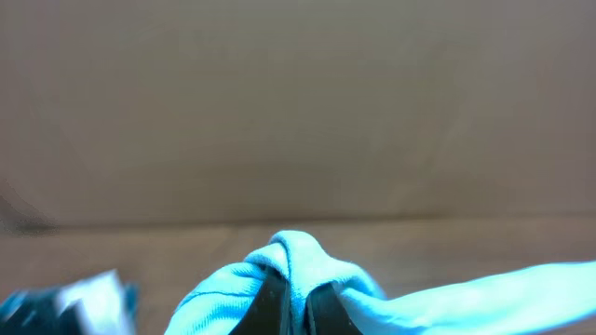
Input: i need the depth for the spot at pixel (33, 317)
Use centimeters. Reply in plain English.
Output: Looking through the camera, the spot at pixel (33, 317) is about 41.9 centimeters away.
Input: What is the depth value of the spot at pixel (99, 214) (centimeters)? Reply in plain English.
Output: Measured from the camera, the spot at pixel (99, 214) is 64.3 centimeters away.
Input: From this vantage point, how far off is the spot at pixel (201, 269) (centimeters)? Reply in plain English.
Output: Measured from the camera, the spot at pixel (201, 269) is 63.4 centimeters away.
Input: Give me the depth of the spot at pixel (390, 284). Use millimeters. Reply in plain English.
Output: In this image, the depth of the spot at pixel (390, 284) is roughly 640 millimeters.
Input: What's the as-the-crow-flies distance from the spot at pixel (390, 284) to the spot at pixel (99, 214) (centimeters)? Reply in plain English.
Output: In the real scene, the spot at pixel (390, 284) and the spot at pixel (99, 214) are separated by 64.0 centimeters, point to point.
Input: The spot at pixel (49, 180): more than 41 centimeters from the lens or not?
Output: yes
